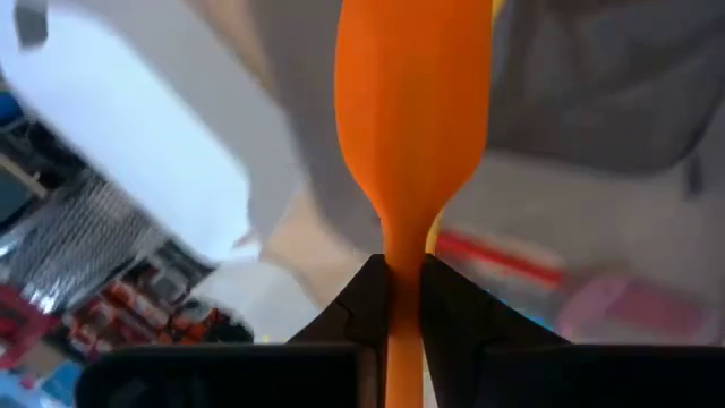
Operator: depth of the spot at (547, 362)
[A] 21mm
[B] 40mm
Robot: [B]
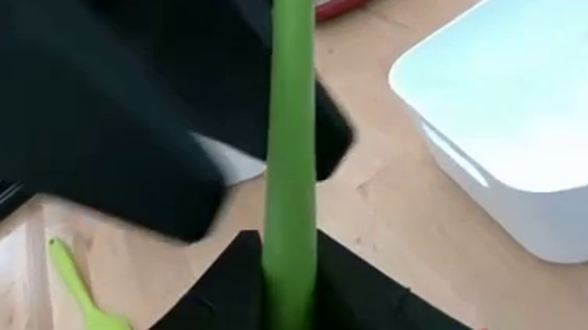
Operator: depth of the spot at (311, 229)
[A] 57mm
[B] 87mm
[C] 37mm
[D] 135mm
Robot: [B]
